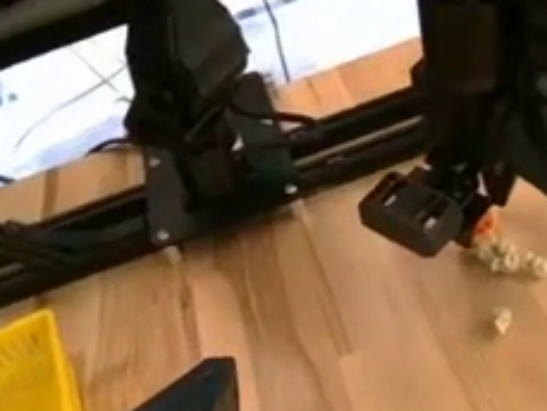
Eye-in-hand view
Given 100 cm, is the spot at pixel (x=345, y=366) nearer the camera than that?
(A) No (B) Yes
B

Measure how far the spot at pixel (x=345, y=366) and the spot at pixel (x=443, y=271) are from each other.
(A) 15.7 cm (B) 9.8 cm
B

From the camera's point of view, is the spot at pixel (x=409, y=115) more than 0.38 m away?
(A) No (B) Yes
B

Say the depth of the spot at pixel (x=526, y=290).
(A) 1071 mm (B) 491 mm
B

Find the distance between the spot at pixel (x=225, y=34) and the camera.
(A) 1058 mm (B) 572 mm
B

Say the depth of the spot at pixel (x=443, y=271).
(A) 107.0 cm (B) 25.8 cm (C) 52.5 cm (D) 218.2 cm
C

